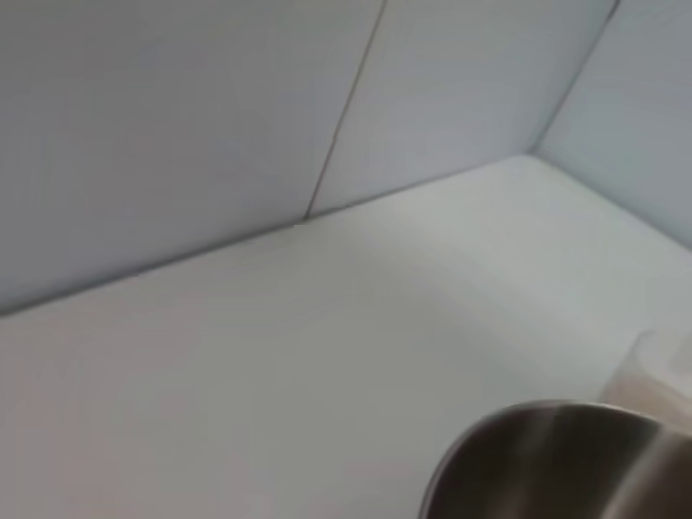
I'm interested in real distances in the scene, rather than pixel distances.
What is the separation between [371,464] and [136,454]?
11.7cm

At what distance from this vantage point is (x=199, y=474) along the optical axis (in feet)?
1.002

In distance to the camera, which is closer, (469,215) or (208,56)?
(208,56)

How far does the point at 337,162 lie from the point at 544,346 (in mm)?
200

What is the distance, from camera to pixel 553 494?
30.9 cm

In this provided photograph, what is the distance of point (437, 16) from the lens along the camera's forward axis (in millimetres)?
465

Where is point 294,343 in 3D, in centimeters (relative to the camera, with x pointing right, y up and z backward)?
(-2.6, -4.8, -39.3)

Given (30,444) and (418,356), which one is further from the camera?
(418,356)

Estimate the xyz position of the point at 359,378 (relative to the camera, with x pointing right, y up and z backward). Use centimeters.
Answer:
(1.2, -6.9, -38.7)

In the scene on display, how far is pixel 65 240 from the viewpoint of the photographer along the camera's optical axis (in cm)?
35.0

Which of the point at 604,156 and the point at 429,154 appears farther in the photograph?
the point at 604,156

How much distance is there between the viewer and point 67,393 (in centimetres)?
31.7

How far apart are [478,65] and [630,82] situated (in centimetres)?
24.3

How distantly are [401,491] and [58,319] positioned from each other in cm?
19.9

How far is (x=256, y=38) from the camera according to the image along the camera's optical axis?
35.6 cm

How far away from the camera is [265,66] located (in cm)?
37.4

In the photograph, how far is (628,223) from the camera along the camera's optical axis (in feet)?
2.292
